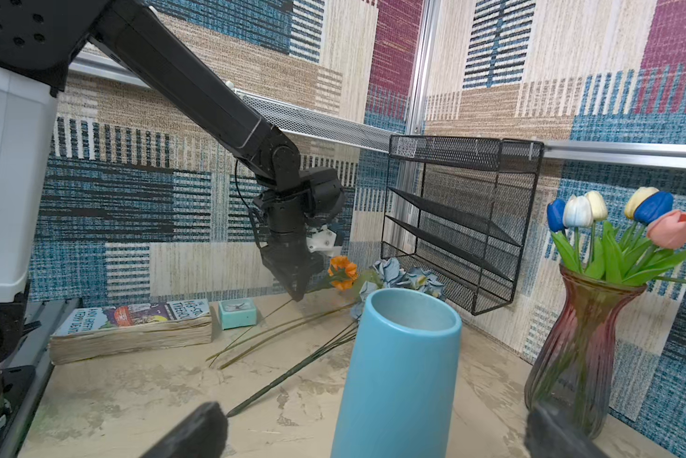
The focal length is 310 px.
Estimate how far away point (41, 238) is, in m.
0.550
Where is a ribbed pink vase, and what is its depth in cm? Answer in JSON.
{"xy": [570, 378], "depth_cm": 42.5}
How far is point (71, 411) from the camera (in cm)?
36.5
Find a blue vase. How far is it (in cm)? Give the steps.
Pixel: (390, 438)
Edge pixels: (341, 404), (449, 423)
Size in the image = sqrt((449 - 341)^2 + (423 - 404)^2) = 110 px
Actual size: about 7.8 cm
Depth = focal length * actual size / size in the image = 310 * 7.8 / 110 = 22.0 cm
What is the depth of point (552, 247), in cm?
61.7
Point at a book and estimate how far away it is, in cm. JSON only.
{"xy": [99, 331], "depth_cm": 44.7}
